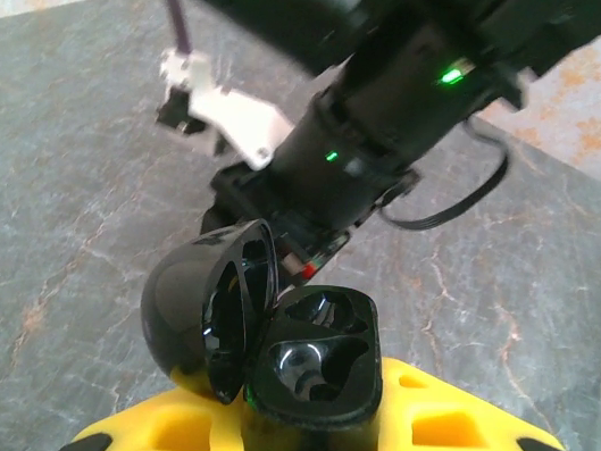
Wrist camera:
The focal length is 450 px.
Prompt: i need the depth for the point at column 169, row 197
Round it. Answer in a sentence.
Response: It's 0.38 meters away.

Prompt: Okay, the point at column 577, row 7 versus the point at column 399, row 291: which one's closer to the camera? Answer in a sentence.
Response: The point at column 577, row 7 is nearer.

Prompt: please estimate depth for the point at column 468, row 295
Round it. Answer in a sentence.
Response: It's roughly 0.39 meters from the lens.

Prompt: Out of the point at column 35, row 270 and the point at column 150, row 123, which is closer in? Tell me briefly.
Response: Should be the point at column 35, row 270.

